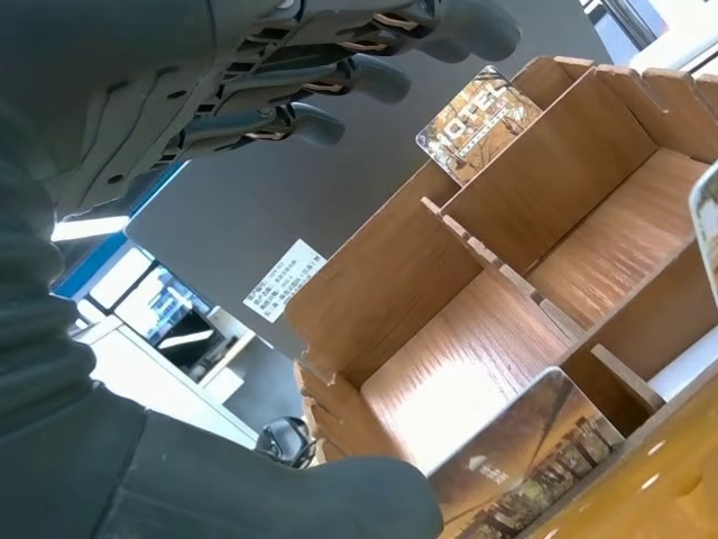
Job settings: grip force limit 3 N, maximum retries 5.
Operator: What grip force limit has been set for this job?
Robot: The grip force limit is set to 3 N.
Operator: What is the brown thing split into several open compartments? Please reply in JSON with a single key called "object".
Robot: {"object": "wooden desk organizer"}
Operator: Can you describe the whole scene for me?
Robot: A dark robotic hand with several fingers hangs over a brown wooden organizer with open compartments, and a few picture cards with rounded corners are around it. Behind it is a grey panel with a white printed label, and what looks like a bright office can be seen beyond. The view is tilted, so everything appears at an angle.
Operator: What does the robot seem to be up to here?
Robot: The robot hand seems to be reaching over a wooden desk organizer, perhaps to put something in it or take something out.
Operator: Quick sanity check: the surface at (217, 294) more than 7 inches out from the camera? Reply YES or NO.
Robot: YES.
